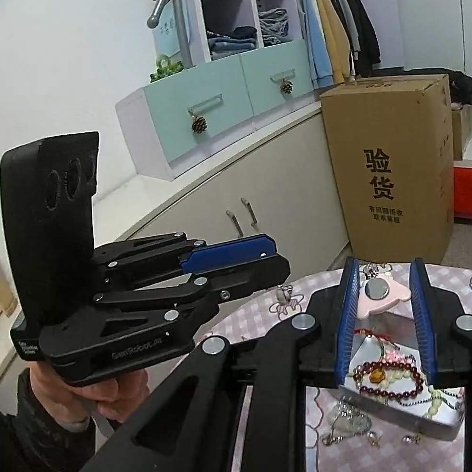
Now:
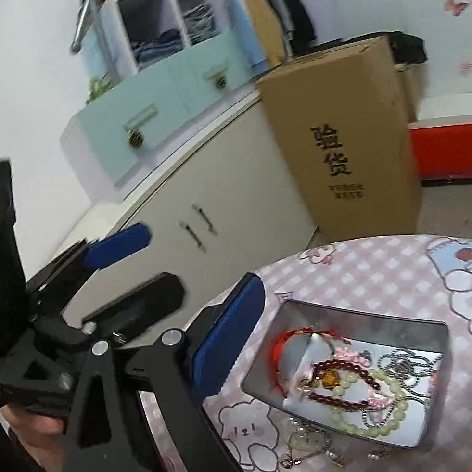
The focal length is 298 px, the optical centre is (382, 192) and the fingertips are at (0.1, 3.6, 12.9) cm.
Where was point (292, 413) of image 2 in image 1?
[343, 397]
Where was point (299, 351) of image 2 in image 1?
[355, 349]
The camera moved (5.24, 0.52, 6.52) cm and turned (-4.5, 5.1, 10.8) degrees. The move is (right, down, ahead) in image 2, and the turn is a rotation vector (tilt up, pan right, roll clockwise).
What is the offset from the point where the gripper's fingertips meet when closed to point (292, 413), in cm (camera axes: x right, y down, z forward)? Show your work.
In image 1: (343, 397)
Lens distortion: too large to triangulate
Depth by eye ≈ 15.6 cm
Right of the camera ≈ -6.2 cm
Down from the camera ≈ 15.2 cm
Offset = (right, down, depth) - fingertips = (-6.2, 15.2, 15.6) - (0.1, 3.6, 12.9) = (-6.3, 11.6, 2.7) cm
Between the fingers? no
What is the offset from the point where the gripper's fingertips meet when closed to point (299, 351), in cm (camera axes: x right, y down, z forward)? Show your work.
In image 1: (355, 349)
Lens distortion: too large to triangulate
Depth by eye ≈ 24.3 cm
Right of the camera ≈ -7.8 cm
Down from the camera ≈ 14.9 cm
Offset = (right, down, depth) - fingertips = (-7.8, 14.9, 24.3) - (0.1, 3.6, 12.9) = (-7.9, 11.3, 11.4) cm
Between the fingers? no
